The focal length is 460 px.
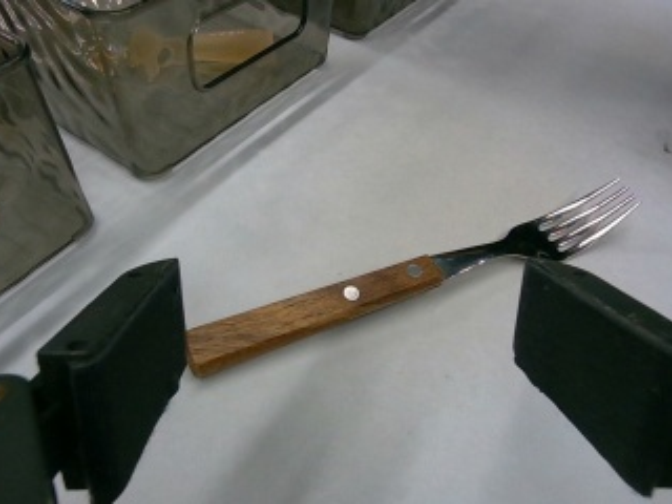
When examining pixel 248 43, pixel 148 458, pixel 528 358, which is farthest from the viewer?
pixel 248 43

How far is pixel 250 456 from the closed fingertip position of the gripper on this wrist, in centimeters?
6.8

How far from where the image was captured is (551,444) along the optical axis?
153 millimetres

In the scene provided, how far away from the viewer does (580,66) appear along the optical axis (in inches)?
12.64

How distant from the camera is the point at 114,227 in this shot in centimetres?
18.8

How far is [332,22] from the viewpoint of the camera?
1.021ft

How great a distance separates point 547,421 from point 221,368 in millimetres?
113

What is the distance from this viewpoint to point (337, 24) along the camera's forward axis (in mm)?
311

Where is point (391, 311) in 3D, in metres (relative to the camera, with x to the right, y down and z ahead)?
(0.021, 0.023, 0.178)

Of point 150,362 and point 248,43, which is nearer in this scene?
point 150,362

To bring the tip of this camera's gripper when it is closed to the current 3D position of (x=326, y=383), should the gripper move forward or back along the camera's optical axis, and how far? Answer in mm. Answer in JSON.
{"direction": "forward", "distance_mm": 44}

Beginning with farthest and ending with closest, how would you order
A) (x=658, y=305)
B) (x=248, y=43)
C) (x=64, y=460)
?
(x=248, y=43) → (x=658, y=305) → (x=64, y=460)

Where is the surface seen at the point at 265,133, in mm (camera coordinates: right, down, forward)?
(-37, -62, 238)

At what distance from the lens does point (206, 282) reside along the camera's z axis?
177 millimetres

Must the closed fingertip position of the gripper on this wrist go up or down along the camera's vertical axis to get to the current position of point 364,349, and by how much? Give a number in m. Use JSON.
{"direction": "down", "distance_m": 0.028}

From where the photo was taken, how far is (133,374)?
0.072 metres

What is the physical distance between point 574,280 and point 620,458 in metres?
0.031

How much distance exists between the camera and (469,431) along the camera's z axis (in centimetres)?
15.3

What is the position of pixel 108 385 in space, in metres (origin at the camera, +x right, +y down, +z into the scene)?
(-0.033, 0.019, 0.064)

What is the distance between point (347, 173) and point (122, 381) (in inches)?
6.78

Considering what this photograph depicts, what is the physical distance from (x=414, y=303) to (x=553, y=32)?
0.283 meters

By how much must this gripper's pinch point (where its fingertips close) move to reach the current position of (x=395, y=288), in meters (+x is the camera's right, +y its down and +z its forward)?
(0.018, 0.006, 0.057)

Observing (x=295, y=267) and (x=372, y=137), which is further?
(x=372, y=137)

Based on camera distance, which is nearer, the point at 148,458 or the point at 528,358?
the point at 528,358

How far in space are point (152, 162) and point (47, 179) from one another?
0.052 m

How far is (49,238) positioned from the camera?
16.7 cm

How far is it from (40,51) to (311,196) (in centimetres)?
12.9
